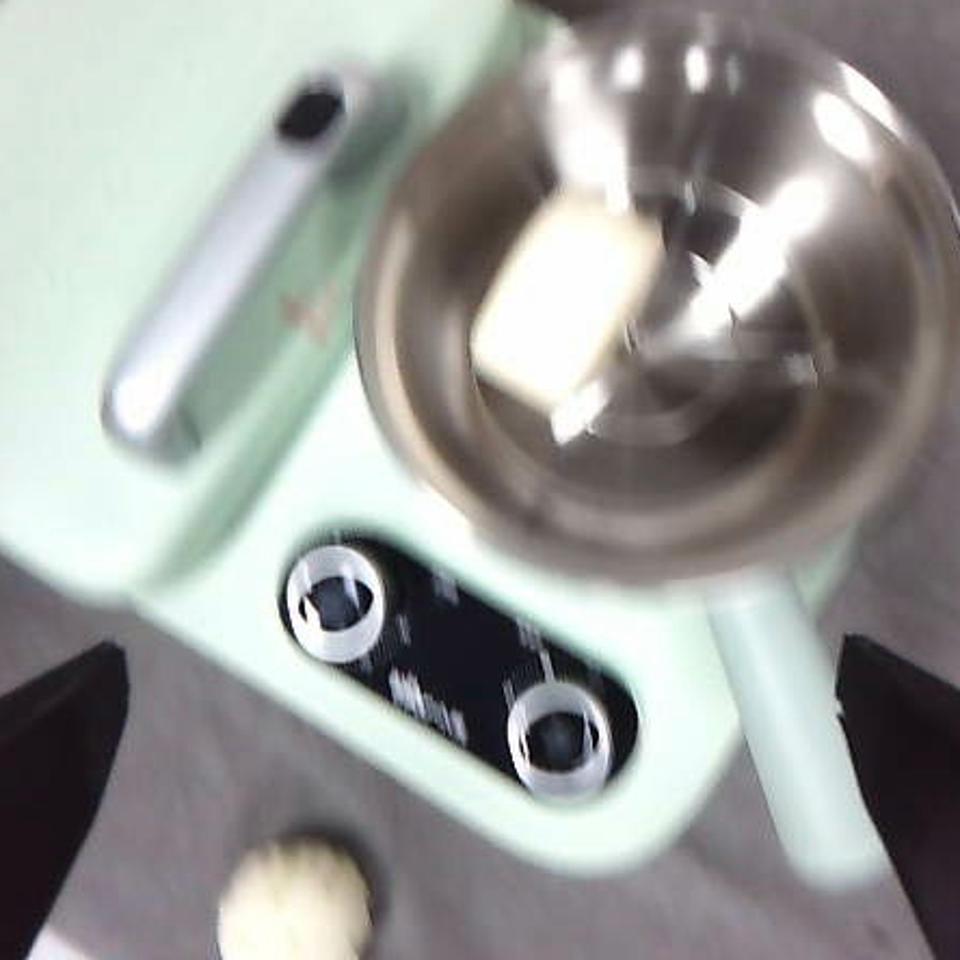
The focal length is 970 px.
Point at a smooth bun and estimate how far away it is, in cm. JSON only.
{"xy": [297, 909], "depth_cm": 35.4}
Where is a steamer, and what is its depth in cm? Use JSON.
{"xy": [420, 385], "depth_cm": 25.8}
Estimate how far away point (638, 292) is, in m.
0.266
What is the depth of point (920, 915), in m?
0.104
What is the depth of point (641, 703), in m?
0.324
